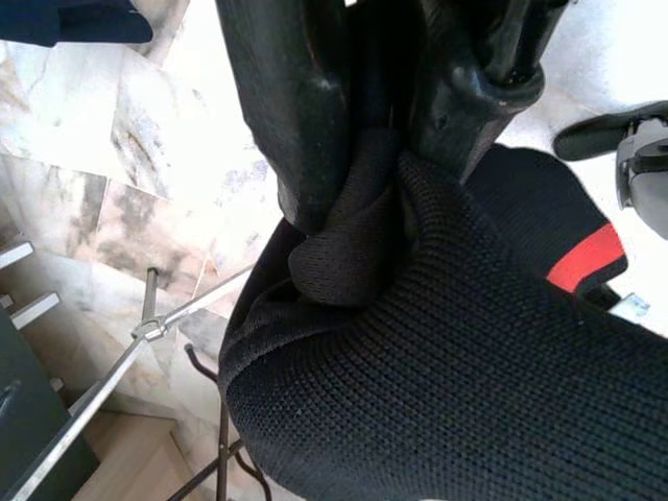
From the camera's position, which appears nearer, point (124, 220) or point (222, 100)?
point (222, 100)

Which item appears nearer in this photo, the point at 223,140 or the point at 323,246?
the point at 323,246

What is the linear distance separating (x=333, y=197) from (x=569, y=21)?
77.5cm

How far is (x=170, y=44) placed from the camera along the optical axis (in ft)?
2.839

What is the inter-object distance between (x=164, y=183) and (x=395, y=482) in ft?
3.522

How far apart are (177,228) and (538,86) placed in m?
1.106

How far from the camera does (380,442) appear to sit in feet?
0.187

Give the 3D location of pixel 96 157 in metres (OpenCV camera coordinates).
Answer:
(-0.598, -0.254, 1.038)

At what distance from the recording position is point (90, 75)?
3.096 ft

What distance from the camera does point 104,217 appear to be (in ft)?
3.686

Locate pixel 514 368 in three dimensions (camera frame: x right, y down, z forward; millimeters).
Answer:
(23, 14, 54)

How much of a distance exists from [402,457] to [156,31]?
40.12 inches

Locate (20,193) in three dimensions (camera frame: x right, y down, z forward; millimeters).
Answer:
(-889, -183, 1167)

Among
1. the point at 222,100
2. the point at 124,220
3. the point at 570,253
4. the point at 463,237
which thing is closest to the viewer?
the point at 463,237

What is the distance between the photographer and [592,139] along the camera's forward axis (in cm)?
69.3

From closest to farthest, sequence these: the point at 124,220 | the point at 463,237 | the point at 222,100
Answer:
the point at 463,237
the point at 222,100
the point at 124,220

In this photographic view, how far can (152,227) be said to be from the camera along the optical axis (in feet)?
3.592

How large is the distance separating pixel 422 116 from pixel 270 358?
0.148 feet

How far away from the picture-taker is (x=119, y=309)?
1.285 m

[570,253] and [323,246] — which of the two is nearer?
[323,246]

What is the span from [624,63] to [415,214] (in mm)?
806

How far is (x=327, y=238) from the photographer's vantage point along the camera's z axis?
6.5cm

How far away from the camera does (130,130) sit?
98.0 centimetres
